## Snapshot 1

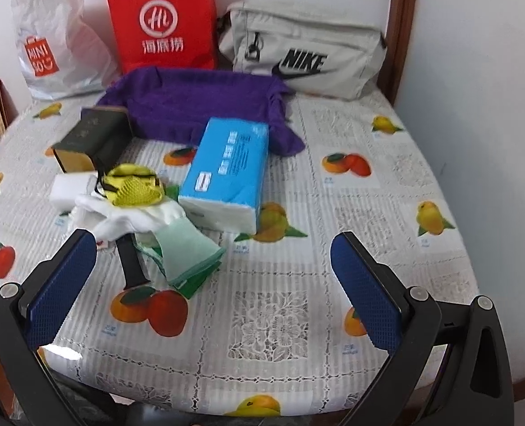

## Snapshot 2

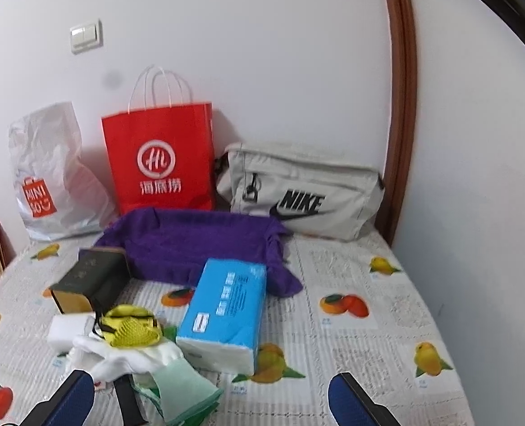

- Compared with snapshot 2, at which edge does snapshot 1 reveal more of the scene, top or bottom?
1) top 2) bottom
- 2
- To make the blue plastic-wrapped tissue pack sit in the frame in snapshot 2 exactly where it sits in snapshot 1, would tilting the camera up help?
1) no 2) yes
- 1
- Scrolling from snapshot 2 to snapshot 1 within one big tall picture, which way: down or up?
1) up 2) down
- 2
